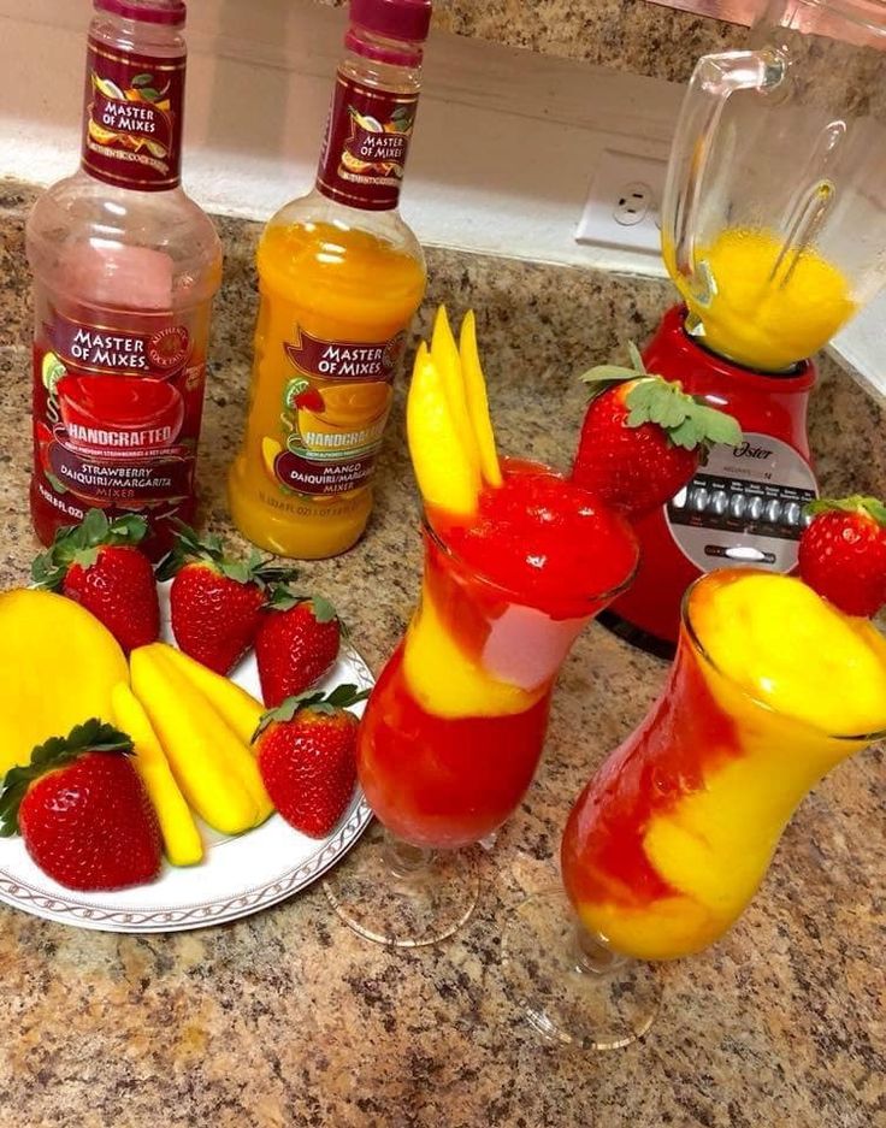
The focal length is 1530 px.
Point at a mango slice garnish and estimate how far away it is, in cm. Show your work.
Position in the image: (452, 421)
Endpoints: (442, 306), (456, 513)
Span in the image = sqrt((456 - 442)**2 + (513 - 306)**2) = 207 px
Real span ~ 7.5 cm
Depth = focal length * real span / span in the image = 1530 * 7.5 / 207 = 55.4 cm
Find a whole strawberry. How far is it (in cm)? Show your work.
Position in the image: (643, 437)
Endpoints: (572, 478), (703, 402)
Span in the image = sqrt((703 - 572)**2 + (478 - 402)**2) = 151 px
Real span ~ 5.5 cm
Depth = focal length * real span / span in the image = 1530 * 5.5 / 151 = 55.7 cm
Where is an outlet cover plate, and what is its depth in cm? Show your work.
Position in the image: (624, 202)
Endpoints: (615, 248), (633, 153)
Span in the image = sqrt((633 - 615)**2 + (248 - 153)**2) = 97 px
Real span ~ 5.7 cm
Depth = focal length * real span / span in the image = 1530 * 5.7 / 97 = 89.9 cm
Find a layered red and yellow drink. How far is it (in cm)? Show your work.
Position in the image: (488, 654)
Endpoints: (405, 838), (563, 480)
Span in the image = sqrt((563 - 405)**2 + (838 - 480)**2) = 391 px
Real span ~ 14.6 cm
Depth = focal length * real span / span in the image = 1530 * 14.6 / 391 = 57.1 cm
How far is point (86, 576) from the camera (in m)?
0.694
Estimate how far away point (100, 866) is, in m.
0.597
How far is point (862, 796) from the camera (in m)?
0.759
